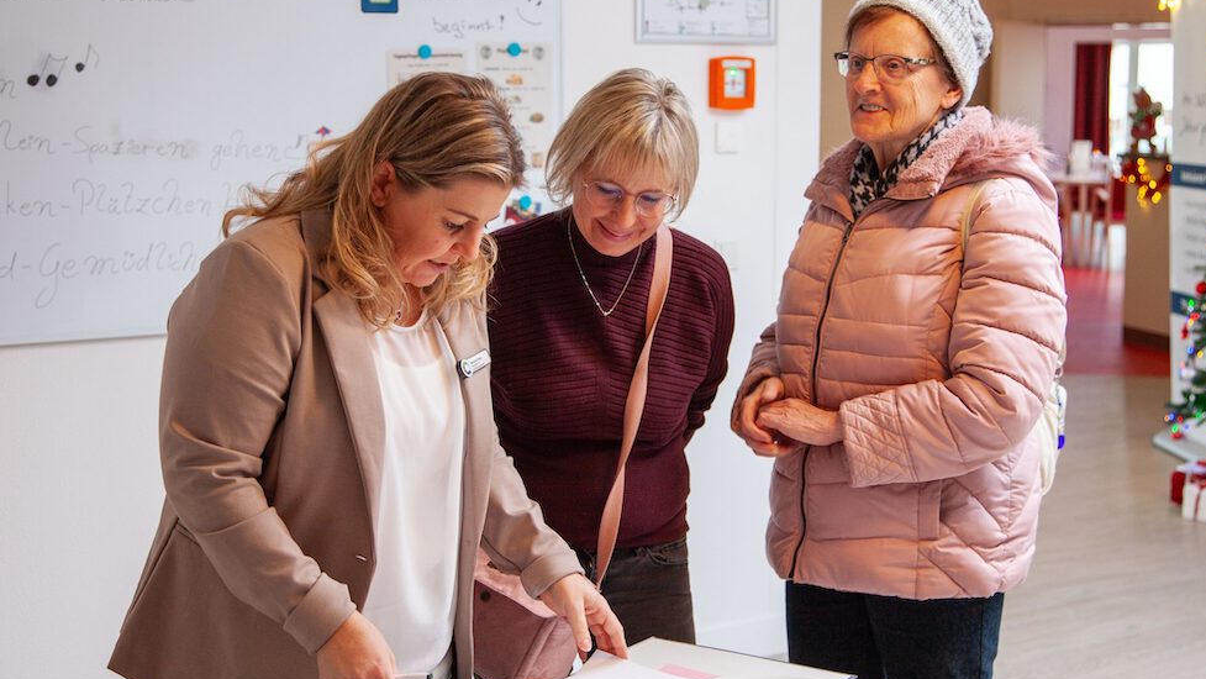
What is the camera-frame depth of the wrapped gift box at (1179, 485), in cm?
616.4
